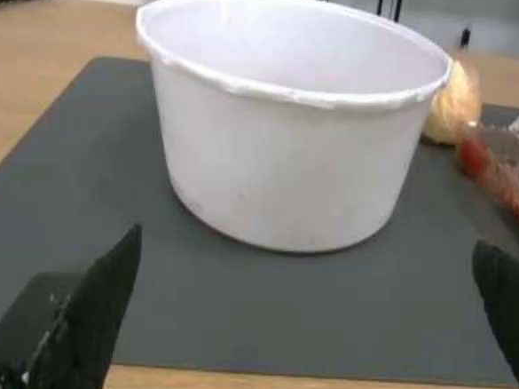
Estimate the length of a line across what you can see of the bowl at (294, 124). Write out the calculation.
Actual size ≈ 18.3 cm
Edges: (154, 89), (413, 154)
Size in the image = √((413 - 154)² + (154 - 89)²) = 267 px
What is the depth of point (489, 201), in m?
0.39
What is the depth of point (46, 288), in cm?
9.5
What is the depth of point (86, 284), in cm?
9.7
